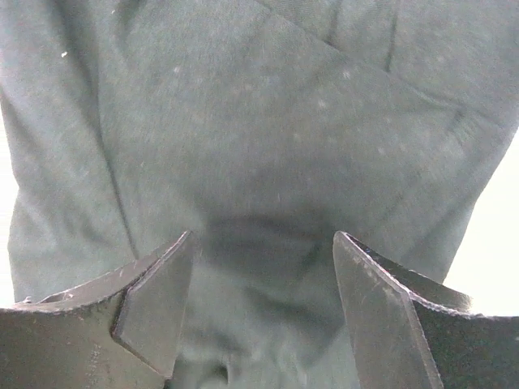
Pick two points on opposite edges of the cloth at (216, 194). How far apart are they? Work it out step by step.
Actual span ≈ 25.6 cm
Edges: (18, 194), (479, 194)
Span in pixels = 479 − 18 = 461 px
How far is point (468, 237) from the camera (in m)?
0.155
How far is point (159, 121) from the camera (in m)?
0.165
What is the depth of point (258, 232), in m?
0.173
